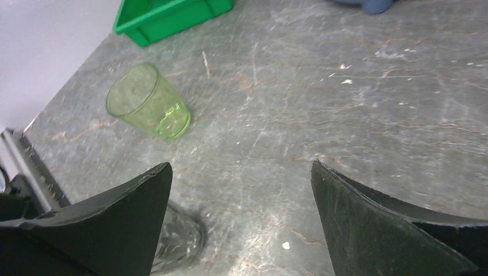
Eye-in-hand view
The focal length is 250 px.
**Question:** If the camera panned left, would the green tray at (149, 19)'s distance from the centre of the view grow?
**Answer:** no

**Question:** If this photo were printed and then turned round through a half circle, which side would the green tray at (149, 19) be on, right or left?
**Answer:** right

